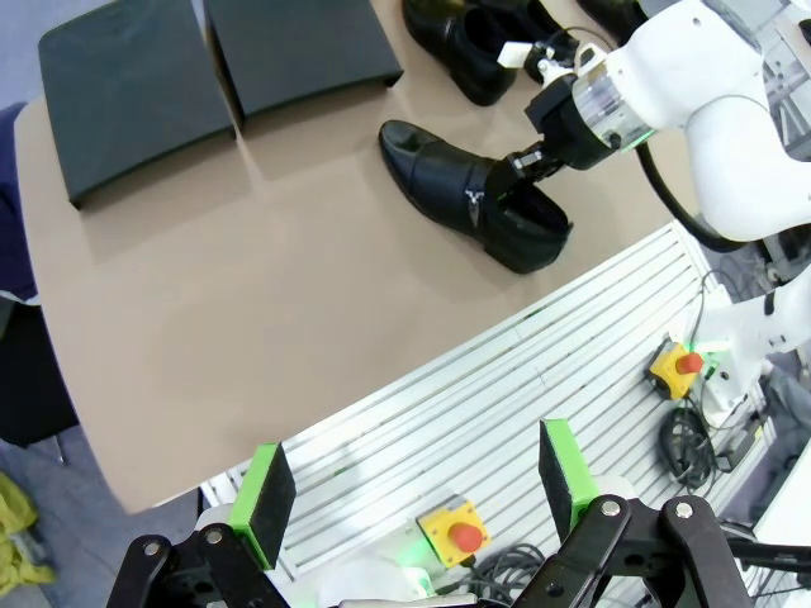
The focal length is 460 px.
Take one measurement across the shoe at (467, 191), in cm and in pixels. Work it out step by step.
Physical span ≈ 26.9 cm
Endpoints: (379, 136), (561, 251)
Apparent span = √((561 - 379)² + (251 - 136)²) = 215 px
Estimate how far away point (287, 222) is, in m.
0.531
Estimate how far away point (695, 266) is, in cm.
87.0
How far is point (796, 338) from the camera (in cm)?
58.3
